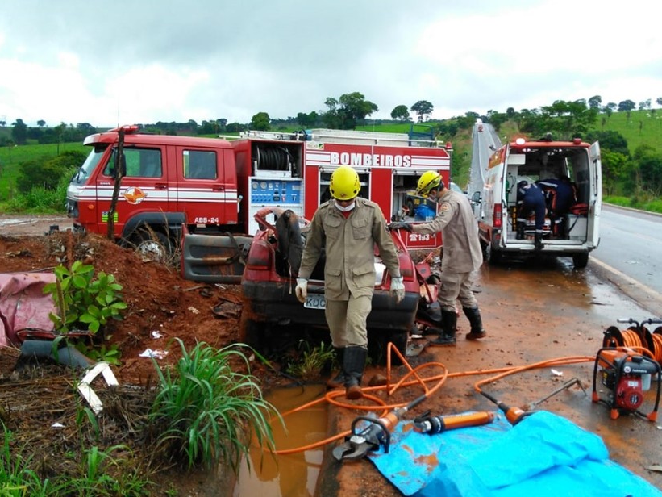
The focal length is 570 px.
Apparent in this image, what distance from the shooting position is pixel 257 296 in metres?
4.94

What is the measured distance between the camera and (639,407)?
173 inches

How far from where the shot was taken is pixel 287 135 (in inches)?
444

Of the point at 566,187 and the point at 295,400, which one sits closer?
the point at 295,400

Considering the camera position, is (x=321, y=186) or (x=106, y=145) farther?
(x=321, y=186)

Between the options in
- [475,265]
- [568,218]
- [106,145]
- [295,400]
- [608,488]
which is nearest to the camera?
[608,488]

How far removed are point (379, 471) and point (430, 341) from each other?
297cm

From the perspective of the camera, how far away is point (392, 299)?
497cm

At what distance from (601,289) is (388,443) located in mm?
7384

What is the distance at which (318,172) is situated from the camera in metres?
10.9

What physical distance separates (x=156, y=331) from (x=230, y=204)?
4.35m

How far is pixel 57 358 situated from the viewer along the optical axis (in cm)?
405

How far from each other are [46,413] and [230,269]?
10.9ft

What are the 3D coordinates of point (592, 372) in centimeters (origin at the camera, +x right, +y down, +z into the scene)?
(243, 115, 530)

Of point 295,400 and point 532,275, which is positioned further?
point 532,275

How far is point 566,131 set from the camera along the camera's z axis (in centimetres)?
3572

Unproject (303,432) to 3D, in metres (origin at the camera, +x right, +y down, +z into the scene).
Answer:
(-0.20, 1.38, 4.28)

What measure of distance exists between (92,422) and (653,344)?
15.0 ft

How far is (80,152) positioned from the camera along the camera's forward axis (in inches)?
1638

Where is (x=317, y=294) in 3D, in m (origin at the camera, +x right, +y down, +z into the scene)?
(-0.12, 0.40, 4.94)

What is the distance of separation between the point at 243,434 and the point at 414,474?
1.13 m

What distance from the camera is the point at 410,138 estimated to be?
12654 mm

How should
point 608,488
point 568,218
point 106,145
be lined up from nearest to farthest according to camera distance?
1. point 608,488
2. point 106,145
3. point 568,218
